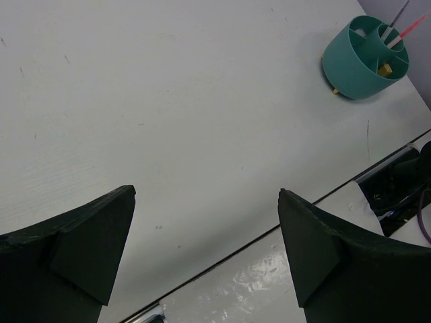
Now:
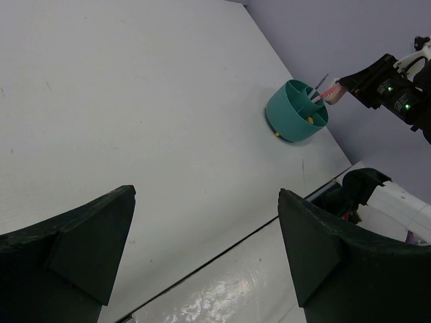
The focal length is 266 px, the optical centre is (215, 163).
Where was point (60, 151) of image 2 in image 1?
[82, 133]
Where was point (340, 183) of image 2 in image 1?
[418, 149]
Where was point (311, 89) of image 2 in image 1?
[385, 27]
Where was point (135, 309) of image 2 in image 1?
[162, 296]
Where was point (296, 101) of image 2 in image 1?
[363, 48]
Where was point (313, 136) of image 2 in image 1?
[386, 88]
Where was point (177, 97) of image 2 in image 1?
[210, 55]
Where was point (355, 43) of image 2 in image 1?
out of view
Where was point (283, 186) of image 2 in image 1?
[340, 157]
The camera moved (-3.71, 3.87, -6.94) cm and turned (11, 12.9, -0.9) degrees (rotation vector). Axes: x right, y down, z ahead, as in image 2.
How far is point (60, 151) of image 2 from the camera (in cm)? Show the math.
In image 1: (82, 133)
Lens distortion: small
With the camera's turn undone = (82, 133) rotated by (-11, -12.9, 0.9) degrees = (-3, 181)
Disparity in x = -3 - 60 = -63 px
Pixels from centre = -3 - 215 = -218 px
Depth = (focal length · move right - pixels from centre · move ahead) / disparity = (266 · (-3.71) - (-218) · (-6.94)) / (-63) = (-986.86 - 1512.92) / (-63) = -2499.78 / (-63) = 39.7 cm
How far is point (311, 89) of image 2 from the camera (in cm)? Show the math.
In image 1: (385, 27)
Lens distortion: small
With the camera's turn undone = (385, 27) rotated by (-11, -12.9, 0.9) degrees = (303, 98)
Disparity in y = 98 - 89 = 9 px, too small to triangulate
Estimated depth ≈ 66.5 cm
